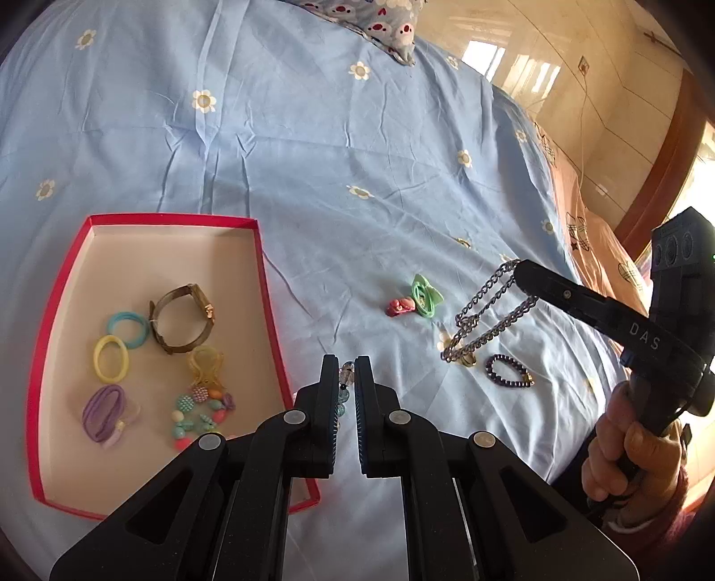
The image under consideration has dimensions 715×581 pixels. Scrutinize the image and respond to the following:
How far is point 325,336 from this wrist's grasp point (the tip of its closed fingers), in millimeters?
130

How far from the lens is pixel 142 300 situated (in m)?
0.20

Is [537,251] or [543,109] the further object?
[543,109]

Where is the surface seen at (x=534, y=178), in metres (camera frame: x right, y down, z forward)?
(0.564, -0.344, 0.622)

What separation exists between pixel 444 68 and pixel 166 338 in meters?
0.80

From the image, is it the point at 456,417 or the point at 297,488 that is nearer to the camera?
the point at 297,488

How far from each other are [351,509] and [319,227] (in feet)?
1.07

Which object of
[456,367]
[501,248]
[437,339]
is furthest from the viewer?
[501,248]

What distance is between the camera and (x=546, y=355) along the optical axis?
32.9 centimetres

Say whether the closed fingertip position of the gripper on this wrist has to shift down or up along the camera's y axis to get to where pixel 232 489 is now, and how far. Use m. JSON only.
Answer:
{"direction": "down", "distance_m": 0.020}

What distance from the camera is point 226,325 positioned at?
8.99 inches

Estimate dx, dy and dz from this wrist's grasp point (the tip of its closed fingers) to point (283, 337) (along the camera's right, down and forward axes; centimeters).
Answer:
(-5.6, 0.5, 11.4)

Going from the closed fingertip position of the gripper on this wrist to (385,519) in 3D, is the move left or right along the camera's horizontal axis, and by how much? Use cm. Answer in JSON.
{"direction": "right", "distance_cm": 3.1}

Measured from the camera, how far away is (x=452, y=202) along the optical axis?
56.7 centimetres

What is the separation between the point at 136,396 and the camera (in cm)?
15.5

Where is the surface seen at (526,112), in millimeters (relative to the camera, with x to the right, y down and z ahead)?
(652, -652, 666)

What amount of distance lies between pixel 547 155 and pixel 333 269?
104.1cm

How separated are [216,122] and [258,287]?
321mm

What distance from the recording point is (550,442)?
0.729 ft

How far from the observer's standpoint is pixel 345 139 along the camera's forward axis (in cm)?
48.5

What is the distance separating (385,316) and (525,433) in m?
0.21

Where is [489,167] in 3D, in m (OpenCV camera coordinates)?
(0.407, -0.355, 0.637)

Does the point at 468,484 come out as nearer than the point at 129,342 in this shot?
Yes

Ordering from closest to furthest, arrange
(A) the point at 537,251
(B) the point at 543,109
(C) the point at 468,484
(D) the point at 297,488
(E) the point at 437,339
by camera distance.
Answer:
(C) the point at 468,484, (D) the point at 297,488, (E) the point at 437,339, (A) the point at 537,251, (B) the point at 543,109

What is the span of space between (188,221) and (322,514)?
0.30 metres

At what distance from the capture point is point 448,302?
13.90 inches

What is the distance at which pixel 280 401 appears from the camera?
20.1 cm
